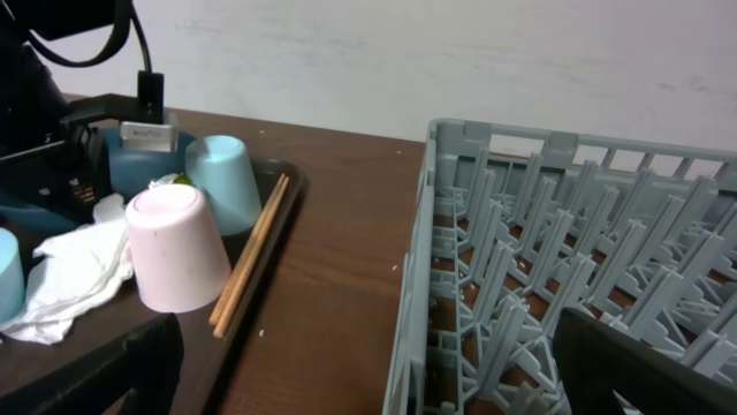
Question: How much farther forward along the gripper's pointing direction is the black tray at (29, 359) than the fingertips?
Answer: about 11.7 cm

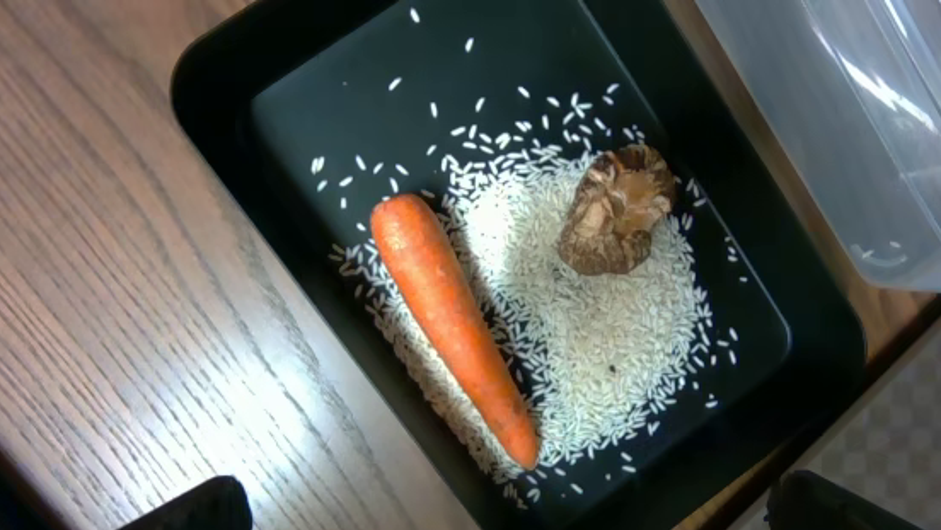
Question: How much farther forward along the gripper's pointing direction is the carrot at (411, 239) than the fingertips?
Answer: about 14.5 cm

